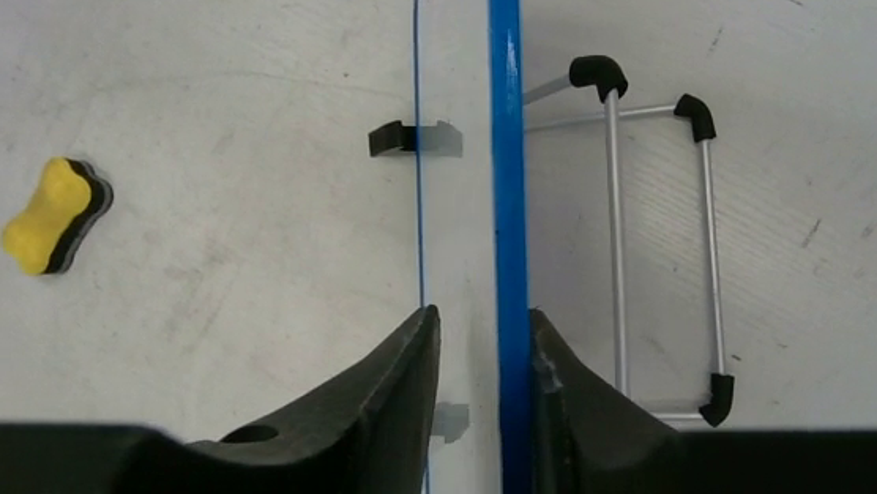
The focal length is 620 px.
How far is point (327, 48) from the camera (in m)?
0.349
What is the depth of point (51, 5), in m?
0.391
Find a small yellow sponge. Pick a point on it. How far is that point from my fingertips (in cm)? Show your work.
Where the fingertips would meet: at (478, 322), depth ≈ 14.9 cm
Small yellow sponge: at (43, 235), depth ≈ 37.2 cm
Ahead = object depth - fingertip depth = 37.2 - 14.9 = 22.3 cm
Right of the fingertips ≈ -27.5 cm
Down from the fingertips ≈ -2.7 cm
Distance = √(ahead² + right² + down²) = √(22.3² + (-27.5)² + (-2.7)²) = 35.5 cm
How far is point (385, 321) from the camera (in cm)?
34.2
